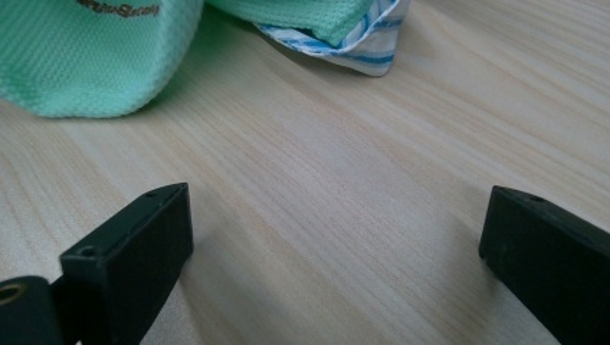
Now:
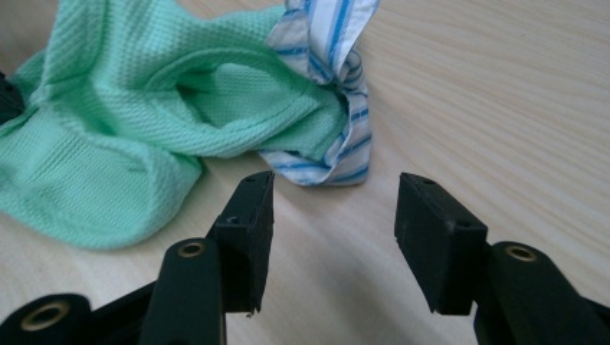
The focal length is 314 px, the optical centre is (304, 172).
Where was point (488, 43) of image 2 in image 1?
out of view
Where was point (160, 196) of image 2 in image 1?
[177, 60]
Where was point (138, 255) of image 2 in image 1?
[151, 134]
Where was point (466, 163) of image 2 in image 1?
[524, 47]
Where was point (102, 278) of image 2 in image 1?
[109, 157]
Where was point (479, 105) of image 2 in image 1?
out of view
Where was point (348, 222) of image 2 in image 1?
[396, 102]
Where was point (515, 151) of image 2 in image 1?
[579, 36]
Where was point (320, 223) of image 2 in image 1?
[363, 103]
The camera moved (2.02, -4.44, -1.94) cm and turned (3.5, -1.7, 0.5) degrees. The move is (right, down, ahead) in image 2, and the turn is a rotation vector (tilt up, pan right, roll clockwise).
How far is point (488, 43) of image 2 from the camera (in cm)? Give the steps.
Same point in image 1: out of view, so can't triangulate
Estimated depth ≈ 20.6 cm
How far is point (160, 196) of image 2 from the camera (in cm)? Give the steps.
Same point in image 1: (177, 60)
Lens distortion: small
Corrected for the turn = (177, 60) rotated by (-3.5, 1.7, -0.5) degrees = (189, 83)
Parallax in y = 83 - 196 = -113 px
Pixels from centre = 83 - 172 = -89 px
Depth = (focal length · move down - pixels from centre · move ahead) / parallax = (314 · (-4.44) - (-89) · (-1.94)) / (-113) = (-1394.16 - 172.66) / (-113) = -1566.82 / (-113) = 13.9 cm
